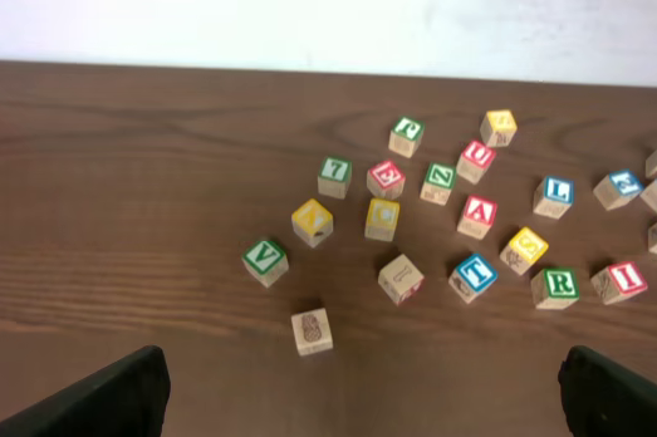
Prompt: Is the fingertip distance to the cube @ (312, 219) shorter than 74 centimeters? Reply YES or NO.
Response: YES.

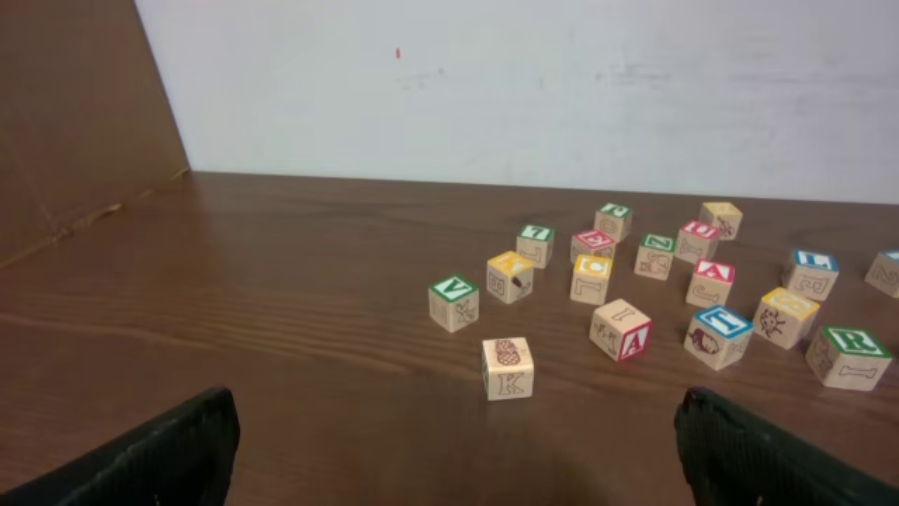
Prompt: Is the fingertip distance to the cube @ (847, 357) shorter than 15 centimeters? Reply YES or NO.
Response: NO.

